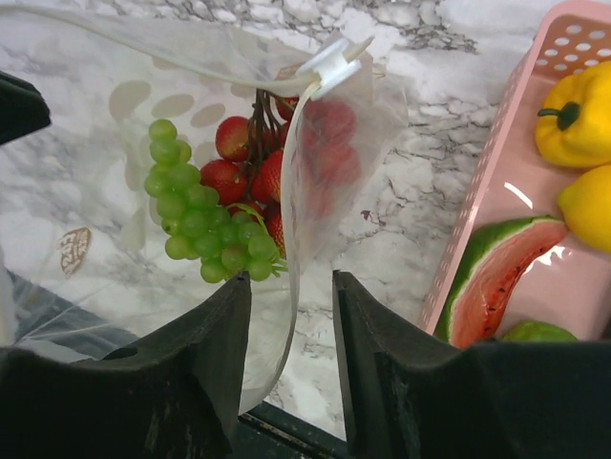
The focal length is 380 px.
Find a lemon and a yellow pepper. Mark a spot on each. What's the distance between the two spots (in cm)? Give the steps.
Lemon: pixel (584, 203), depth: about 27.5 cm
Yellow pepper: pixel (574, 126), depth: about 26.2 cm
Offset across the image: about 5.6 cm
Depth offset = 27.5 - 26.2 = 1.3 cm
Total distance = sqrt(offset across the image^2 + depth offset^2) = sqrt(5.6^2 + 1.3^2) = 5.7 cm
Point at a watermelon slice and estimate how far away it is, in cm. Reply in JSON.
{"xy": [501, 249], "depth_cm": 29.2}
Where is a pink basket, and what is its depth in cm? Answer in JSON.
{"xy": [563, 291], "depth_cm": 31.8}
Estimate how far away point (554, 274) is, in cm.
31.8
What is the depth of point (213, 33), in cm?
36.3
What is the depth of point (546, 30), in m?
0.24
